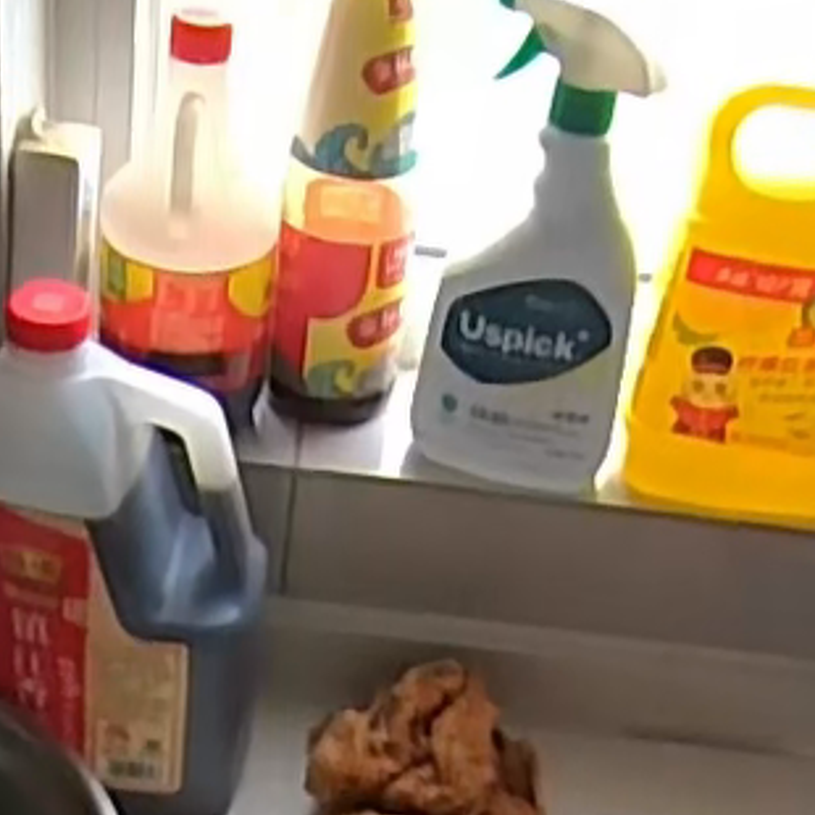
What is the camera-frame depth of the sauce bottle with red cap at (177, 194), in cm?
73.8
